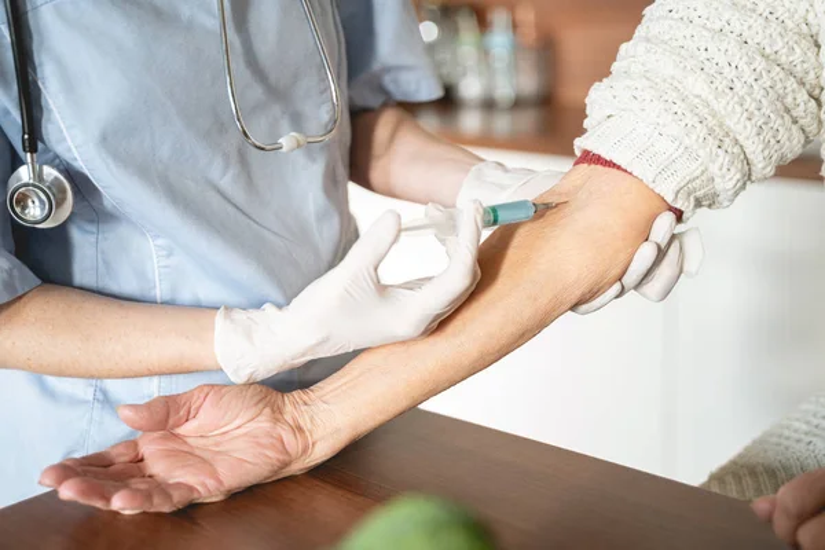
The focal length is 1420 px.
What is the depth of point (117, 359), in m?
0.973
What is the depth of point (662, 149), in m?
1.003
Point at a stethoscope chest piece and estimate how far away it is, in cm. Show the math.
Position in the image: (39, 197)
Edge pixels: (8, 180), (70, 212)
Size in the image = √((70 - 8)² + (212 - 180)²) = 70 px
True size ≈ 4.6 cm
Depth = focal length · true size / size in the image = 1420 · 4.6 / 70 = 93.3 cm
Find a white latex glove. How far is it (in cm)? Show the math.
Position in the image: (349, 305)
Edge pixels: (217, 360), (476, 253)
Size in the image = √((476 - 217)² + (360 - 253)²) = 280 px
True size ≈ 18.7 cm
Depth = focal length · true size / size in the image = 1420 · 18.7 / 280 = 94.8 cm
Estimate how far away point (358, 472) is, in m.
0.892
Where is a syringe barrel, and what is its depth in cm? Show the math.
Position in the image: (509, 213)
Edge pixels: (484, 217), (535, 208)
Size in the image = √((535 - 484)² + (217 - 208)²) = 52 px
True size ≈ 3.6 cm
Depth = focal length · true size / size in the image = 1420 · 3.6 / 52 = 98.3 cm
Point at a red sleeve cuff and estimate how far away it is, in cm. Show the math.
Position in the image: (613, 165)
Edge pixels: (582, 153), (684, 213)
Size in the image = √((684 - 582)² + (213 - 153)²) = 118 px
True size ≈ 9.0 cm
Depth = focal length · true size / size in the image = 1420 · 9.0 / 118 = 108.3 cm
